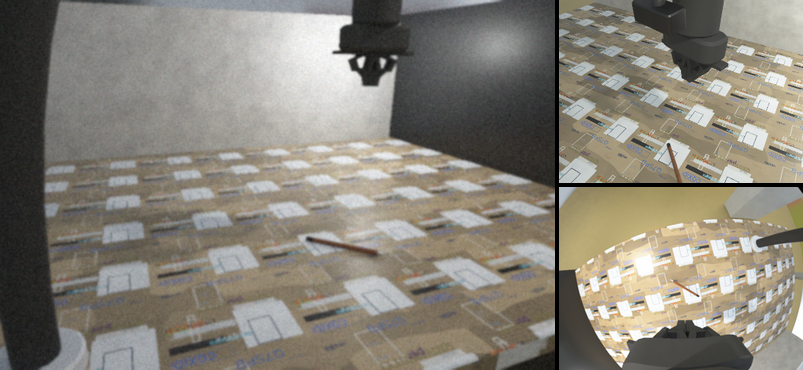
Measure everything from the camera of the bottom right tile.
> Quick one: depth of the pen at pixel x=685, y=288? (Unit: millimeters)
Around 370 millimeters
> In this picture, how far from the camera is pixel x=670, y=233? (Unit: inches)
Around 14.0 inches
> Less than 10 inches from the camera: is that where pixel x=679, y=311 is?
No
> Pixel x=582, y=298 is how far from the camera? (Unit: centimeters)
Around 35.9 centimeters
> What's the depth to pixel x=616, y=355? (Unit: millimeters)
Around 404 millimeters
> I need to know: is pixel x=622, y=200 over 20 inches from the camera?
Yes
